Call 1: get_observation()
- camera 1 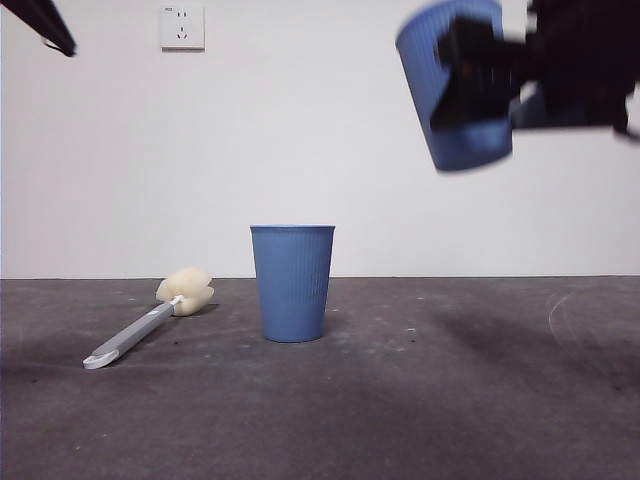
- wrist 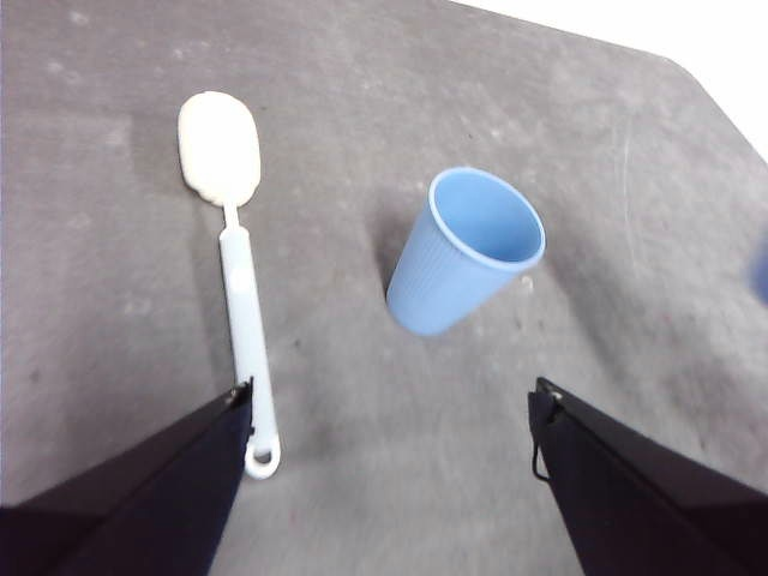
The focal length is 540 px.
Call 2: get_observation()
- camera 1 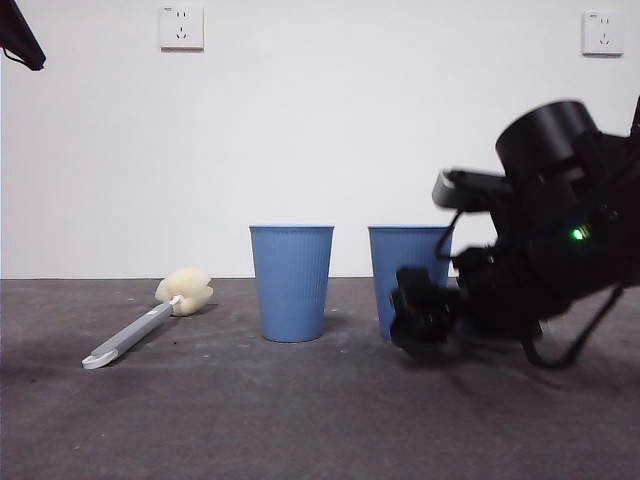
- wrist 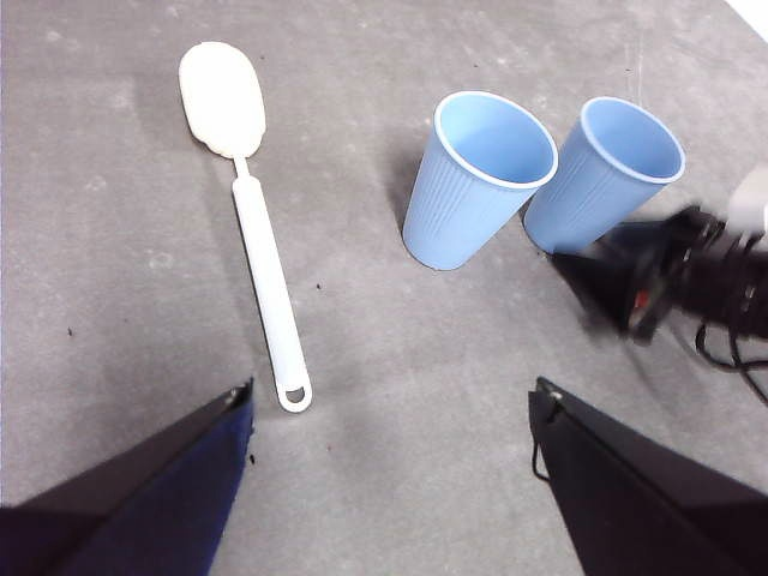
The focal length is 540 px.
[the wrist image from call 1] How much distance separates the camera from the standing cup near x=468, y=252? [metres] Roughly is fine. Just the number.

0.32

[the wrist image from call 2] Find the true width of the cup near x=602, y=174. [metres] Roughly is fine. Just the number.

0.07

